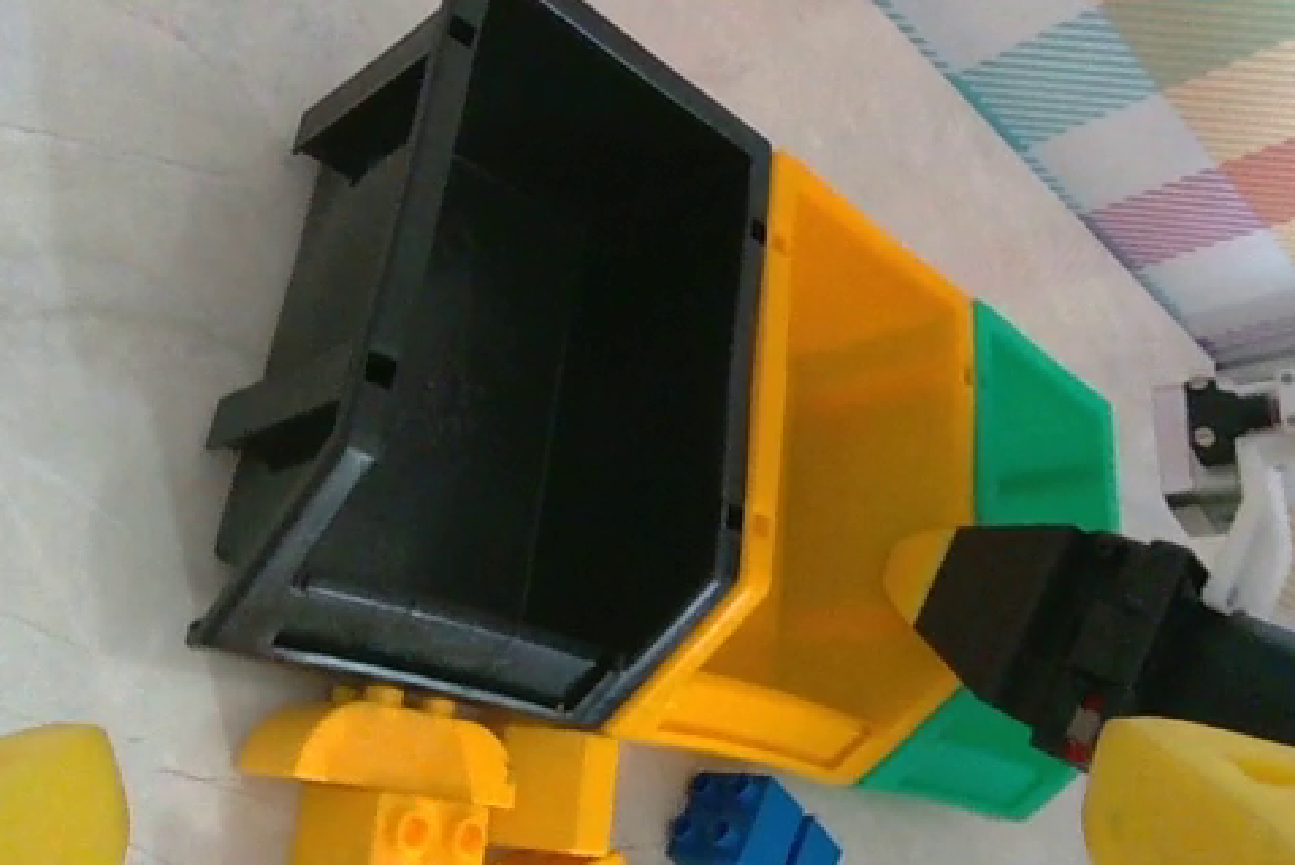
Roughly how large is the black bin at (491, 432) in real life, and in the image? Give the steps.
True size: about 18.3 cm
Edges: (434, 690), (578, 0)
Size in pixels = sqrt((578 - 434)^2 + (690 - 0)^2) = 705 px
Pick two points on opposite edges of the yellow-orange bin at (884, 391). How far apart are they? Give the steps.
True size: about 17.7 cm
Edges: (765, 763), (912, 258)
Size in pixels = sqrt((912 - 765)^2 + (763 - 258)^2) = 526 px
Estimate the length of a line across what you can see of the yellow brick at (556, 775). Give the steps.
True size: about 3.0 cm
Edges: (548, 849), (562, 730)
Size in pixels = sqrt((562 - 548)^2 + (849 - 730)^2) = 120 px
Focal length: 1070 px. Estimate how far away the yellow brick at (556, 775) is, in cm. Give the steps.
Distance from the camera = focal length * true size / size in pixels = 1070 * 3.0 / 120 = 26.8 cm
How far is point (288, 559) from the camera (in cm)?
22.5
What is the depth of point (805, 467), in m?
0.425
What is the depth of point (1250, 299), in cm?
82.3
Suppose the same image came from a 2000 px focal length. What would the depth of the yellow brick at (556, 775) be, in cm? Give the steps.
Distance from the camera = focal length * true size / size in pixels = 2000 * 3.0 / 120 = 50.0 cm
